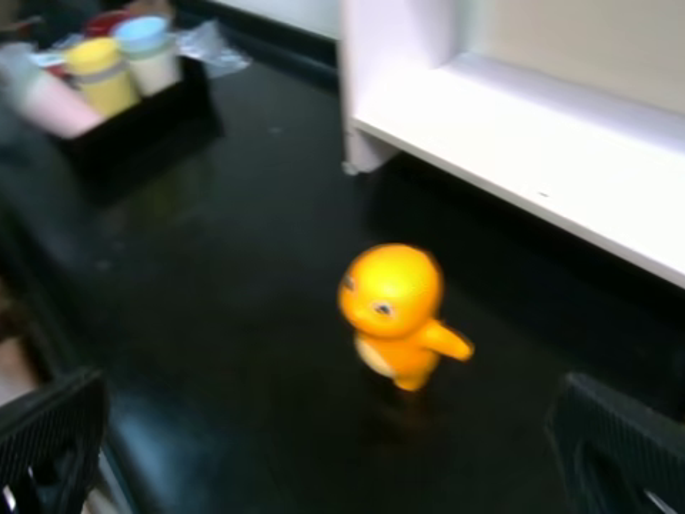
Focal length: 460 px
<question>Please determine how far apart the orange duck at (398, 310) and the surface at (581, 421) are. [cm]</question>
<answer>21.8 centimetres</answer>
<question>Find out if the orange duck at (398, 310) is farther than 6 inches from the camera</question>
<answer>yes</answer>
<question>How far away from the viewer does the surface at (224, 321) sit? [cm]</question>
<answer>45.8 centimetres</answer>
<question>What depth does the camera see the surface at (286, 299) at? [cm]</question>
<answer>47.3 centimetres</answer>
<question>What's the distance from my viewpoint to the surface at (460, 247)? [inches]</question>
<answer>20.0 inches</answer>
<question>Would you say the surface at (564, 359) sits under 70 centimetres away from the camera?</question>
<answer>yes</answer>
